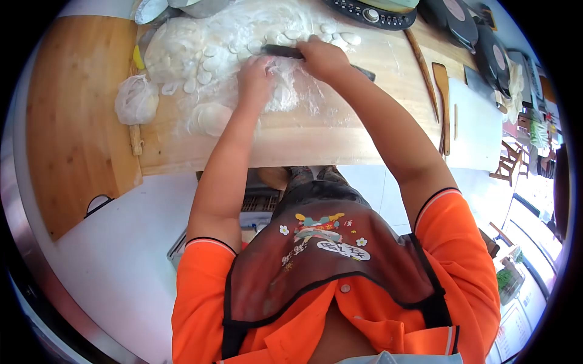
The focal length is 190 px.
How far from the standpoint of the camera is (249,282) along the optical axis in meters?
0.201

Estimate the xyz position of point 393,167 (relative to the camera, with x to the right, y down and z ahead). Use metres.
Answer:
(0.177, -0.038, 0.261)

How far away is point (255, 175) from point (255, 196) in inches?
6.89

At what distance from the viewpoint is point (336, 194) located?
0.490 meters

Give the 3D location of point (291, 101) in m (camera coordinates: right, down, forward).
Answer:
(0.018, -0.209, 0.401)

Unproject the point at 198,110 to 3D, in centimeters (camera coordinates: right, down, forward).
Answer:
(-22.0, -20.6, 41.3)

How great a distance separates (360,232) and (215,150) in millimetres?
279

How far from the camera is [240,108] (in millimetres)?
322

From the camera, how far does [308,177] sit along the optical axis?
1090 mm

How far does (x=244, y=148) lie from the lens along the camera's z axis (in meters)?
0.320

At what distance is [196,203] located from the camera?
0.290m

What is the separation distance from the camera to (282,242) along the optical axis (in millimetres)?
269

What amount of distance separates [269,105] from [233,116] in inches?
4.70

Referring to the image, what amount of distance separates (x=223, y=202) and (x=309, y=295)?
191mm

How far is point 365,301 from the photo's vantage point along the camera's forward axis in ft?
0.525

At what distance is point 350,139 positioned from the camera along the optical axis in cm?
43.0
